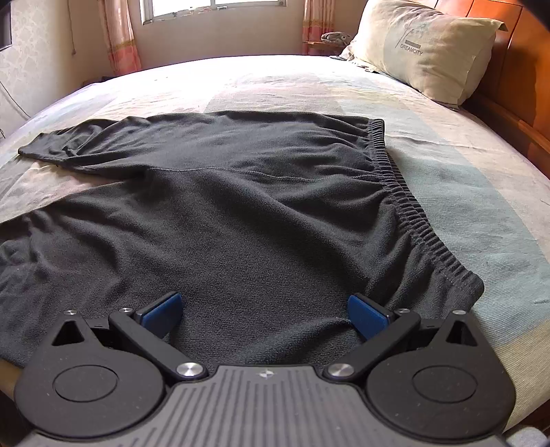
In this image, the depth of the bed at (481, 179) is roughly 24.5 cm.
Out of the point at (108, 157) and the point at (151, 123), the one further from the camera is the point at (151, 123).
The camera sees the point at (52, 249) at a depth of 17.3 cm.
From the lens, the point at (263, 72) is about 65.6 cm away.
The scene depth at the point at (281, 184) is 22.3 cm.
